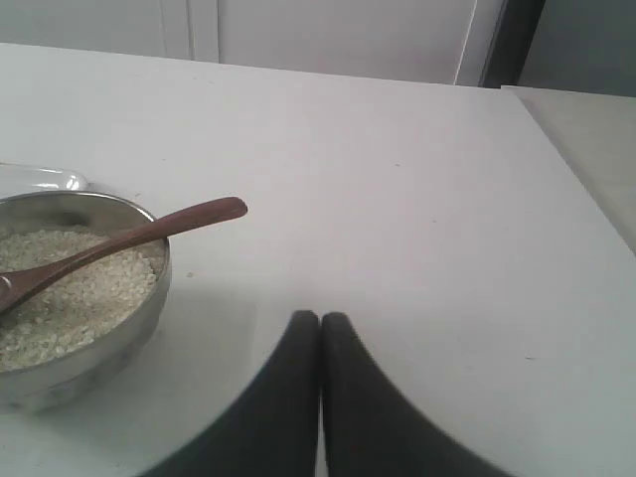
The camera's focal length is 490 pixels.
Q: Figure out whether the spoon handle at 159,229 lies left or right of the hand. Tell me briefly.
A: Left for the spoon handle at 159,229.
Q: The bowl at 99,328, relative to the gripper: left side or right side? Tell me briefly.
A: Hmm, left.
Q: Distance from the jaw tips to the spoon handle at 159,229 along the approach axis? Tell me briefly.
A: Still 0.167 meters.
